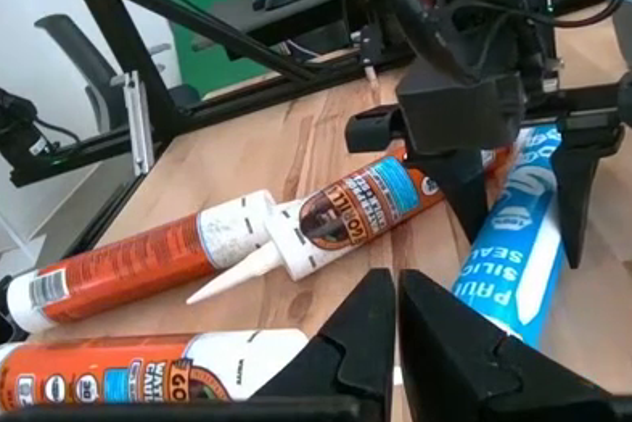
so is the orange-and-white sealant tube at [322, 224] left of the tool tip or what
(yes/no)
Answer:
Yes.
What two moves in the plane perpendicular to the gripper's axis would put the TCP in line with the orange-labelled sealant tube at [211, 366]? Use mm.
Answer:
Left by 82 mm, down by 119 mm.
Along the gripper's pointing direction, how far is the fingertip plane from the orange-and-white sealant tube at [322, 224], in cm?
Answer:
23.7 cm.
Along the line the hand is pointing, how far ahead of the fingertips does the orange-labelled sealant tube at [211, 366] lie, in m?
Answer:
0.125 m.
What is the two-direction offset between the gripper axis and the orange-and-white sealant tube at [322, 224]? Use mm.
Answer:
Left by 31 mm, down by 88 mm.
